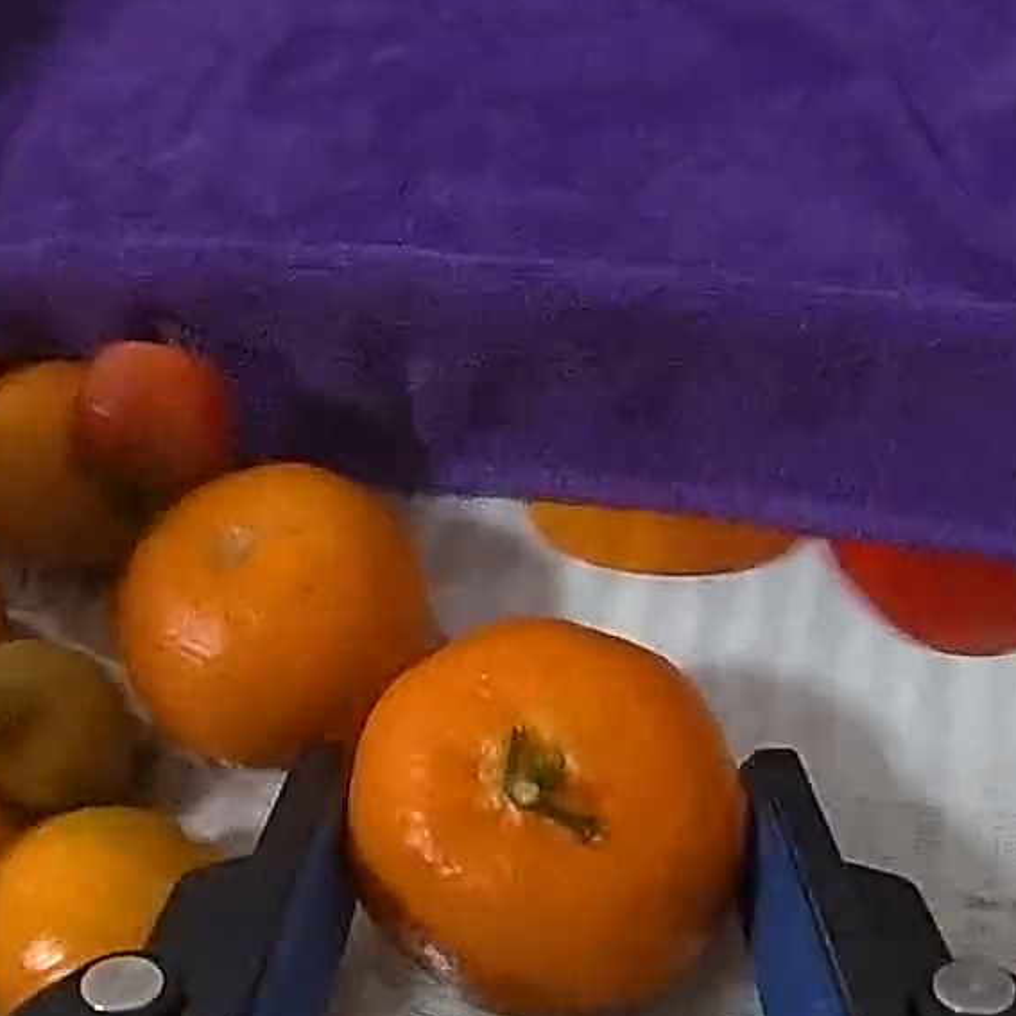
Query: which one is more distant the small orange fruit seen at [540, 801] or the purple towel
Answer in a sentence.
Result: Of the two, the small orange fruit seen at [540, 801] and the purple towel, the farther is the purple towel.
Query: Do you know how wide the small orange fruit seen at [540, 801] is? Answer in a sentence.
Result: From the image, the width of the small orange fruit seen at [540, 801] is estimated at 4.0 cm.
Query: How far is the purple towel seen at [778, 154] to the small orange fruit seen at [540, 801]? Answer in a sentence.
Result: The direct distance between the purple towel seen at [778, 154] and the small orange fruit seen at [540, 801] works out to 13.8 cm.
